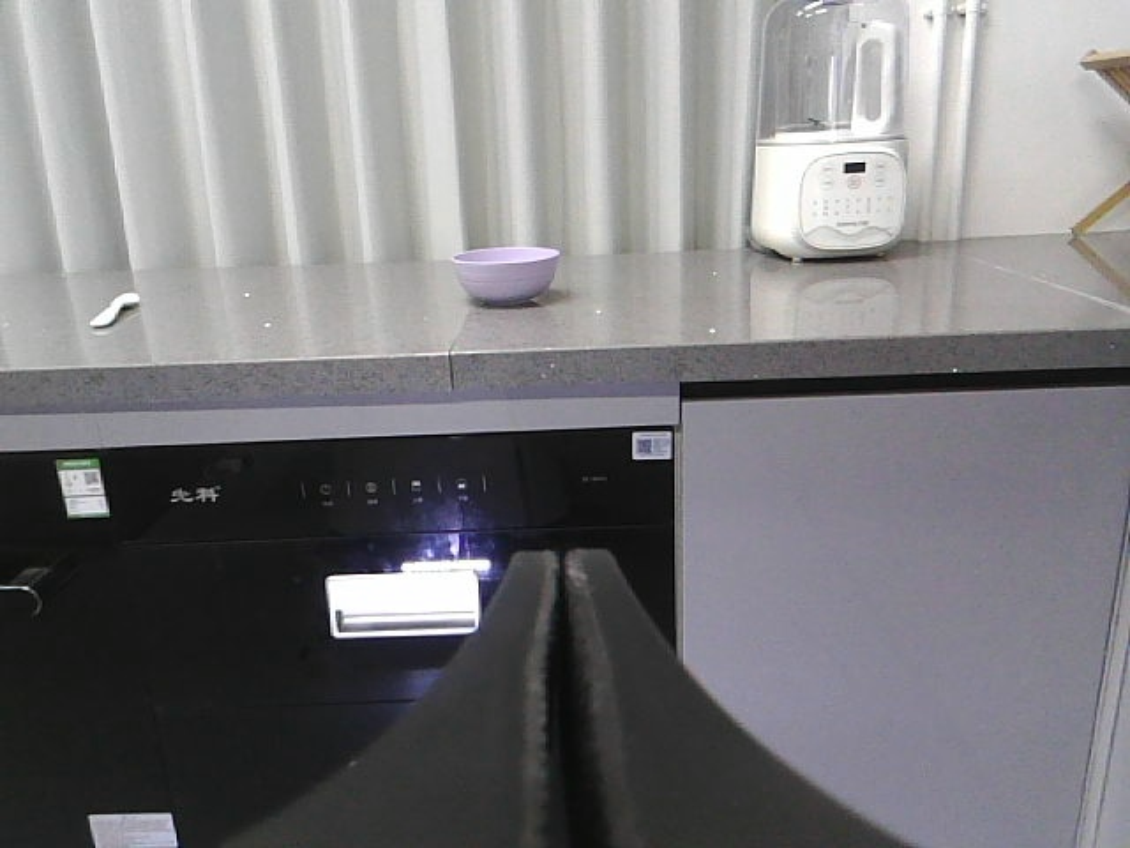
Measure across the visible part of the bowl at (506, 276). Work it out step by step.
Physical size ~ 11.4 cm
Opposite edges: (458, 276), (553, 276)
Size in pixels = 553 - 458 = 95 px
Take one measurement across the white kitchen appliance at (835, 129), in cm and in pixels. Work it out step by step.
Physical size ~ 22.3 cm
Opposite edges: (759, 128), (902, 130)
Size in pixels = sqrt((902 - 759)**2 + (130 - 128)**2) = 143 px
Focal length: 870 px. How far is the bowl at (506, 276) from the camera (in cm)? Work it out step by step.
Distance from the camera = focal length * physical size / size in pixels = 870 * 11.4 / 95 = 104.4 cm
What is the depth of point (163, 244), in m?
1.494
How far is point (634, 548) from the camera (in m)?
0.925
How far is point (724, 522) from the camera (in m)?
0.907
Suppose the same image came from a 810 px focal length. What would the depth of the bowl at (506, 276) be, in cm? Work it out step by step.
Distance from the camera = focal length * physical size / size in pixels = 810 * 11.4 / 95 = 97.2 cm
